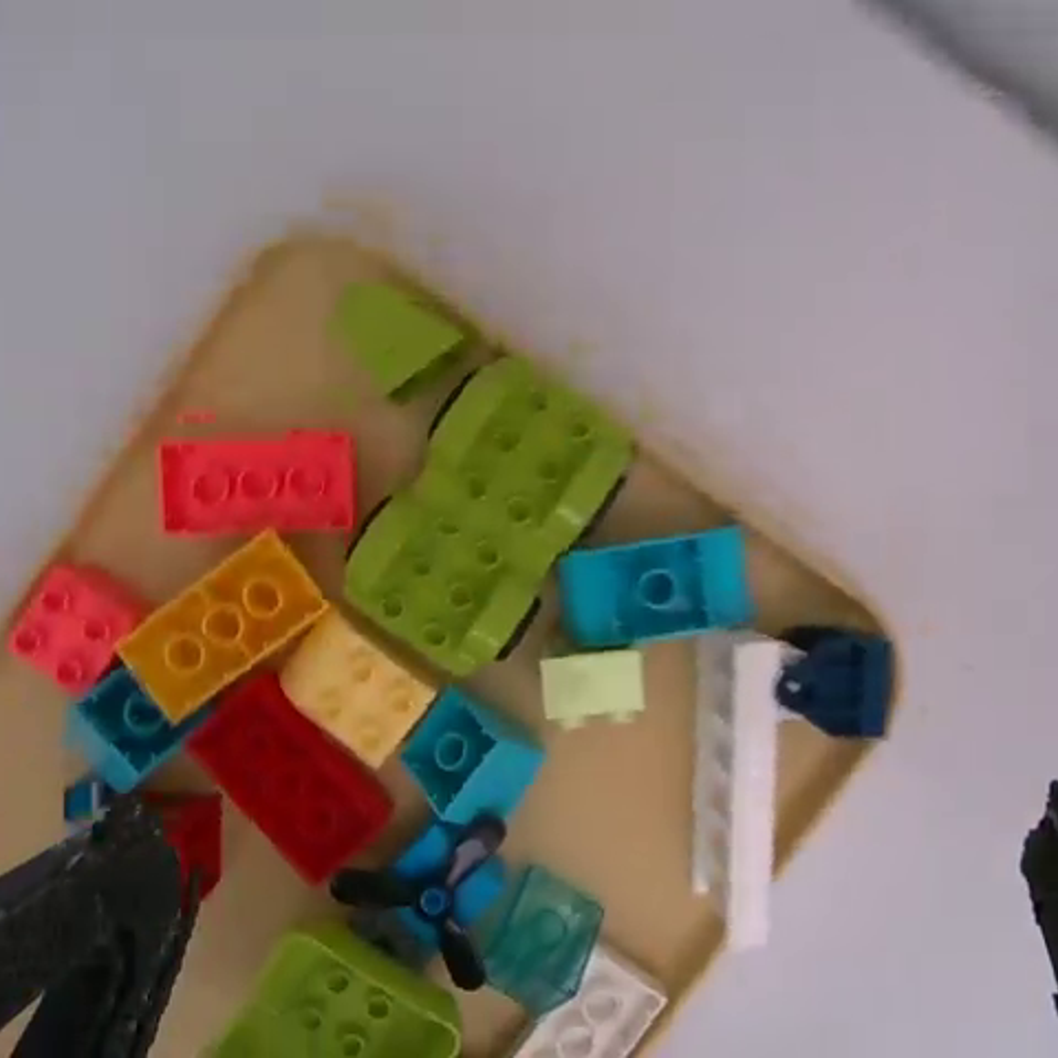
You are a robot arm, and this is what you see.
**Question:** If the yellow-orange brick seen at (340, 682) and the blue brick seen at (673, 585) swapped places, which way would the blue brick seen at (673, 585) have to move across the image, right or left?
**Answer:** left

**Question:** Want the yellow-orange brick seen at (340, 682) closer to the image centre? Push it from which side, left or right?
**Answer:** left

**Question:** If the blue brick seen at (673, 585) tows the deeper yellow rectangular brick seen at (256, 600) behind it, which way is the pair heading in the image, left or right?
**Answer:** right

